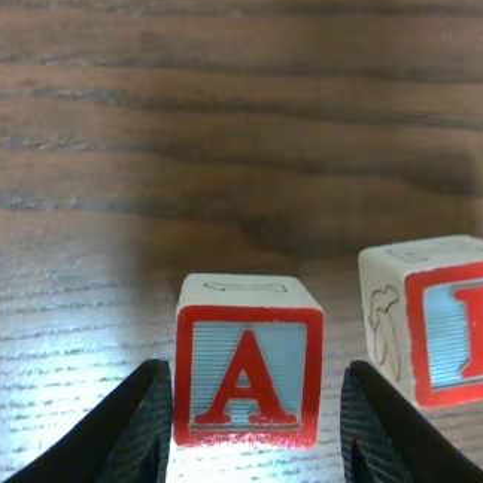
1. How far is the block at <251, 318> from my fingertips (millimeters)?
15 mm.
